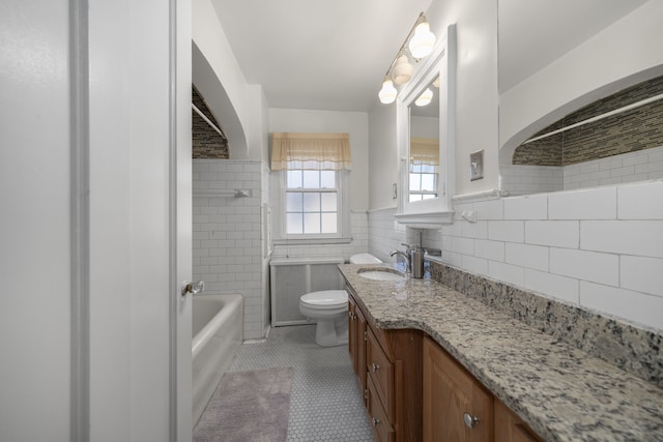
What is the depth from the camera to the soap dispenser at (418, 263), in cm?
157.3
